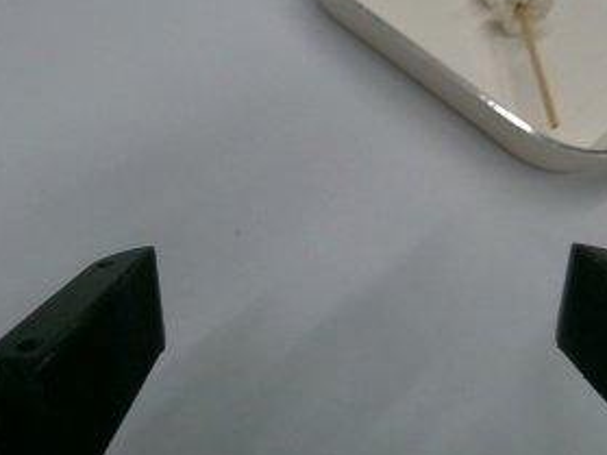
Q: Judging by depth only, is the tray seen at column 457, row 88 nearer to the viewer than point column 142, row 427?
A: No
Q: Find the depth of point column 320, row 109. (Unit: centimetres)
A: About 17.1cm from the camera.
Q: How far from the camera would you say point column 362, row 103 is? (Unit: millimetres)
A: About 174mm from the camera.
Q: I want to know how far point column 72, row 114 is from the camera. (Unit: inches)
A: Its depth is about 6.4in.
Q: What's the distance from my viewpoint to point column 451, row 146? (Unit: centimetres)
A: It's roughly 16.6cm from the lens.
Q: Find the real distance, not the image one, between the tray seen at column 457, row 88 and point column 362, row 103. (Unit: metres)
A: About 0.034m apart.
